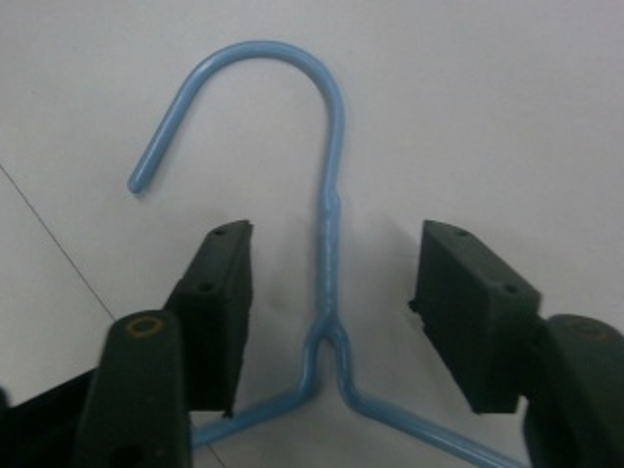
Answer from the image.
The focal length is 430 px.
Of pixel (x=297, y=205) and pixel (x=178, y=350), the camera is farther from pixel (x=297, y=205).
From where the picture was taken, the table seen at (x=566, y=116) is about five inches away.
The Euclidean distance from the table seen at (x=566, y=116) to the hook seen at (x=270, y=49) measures three inches.
